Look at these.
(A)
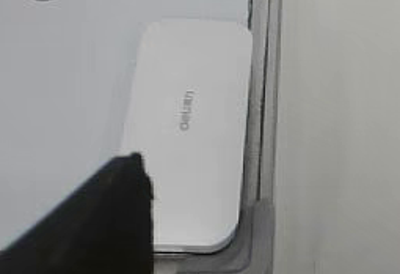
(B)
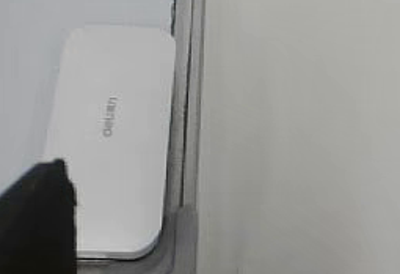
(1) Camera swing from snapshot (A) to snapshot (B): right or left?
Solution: right
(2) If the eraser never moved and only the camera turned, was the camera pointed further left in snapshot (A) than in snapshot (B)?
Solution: yes
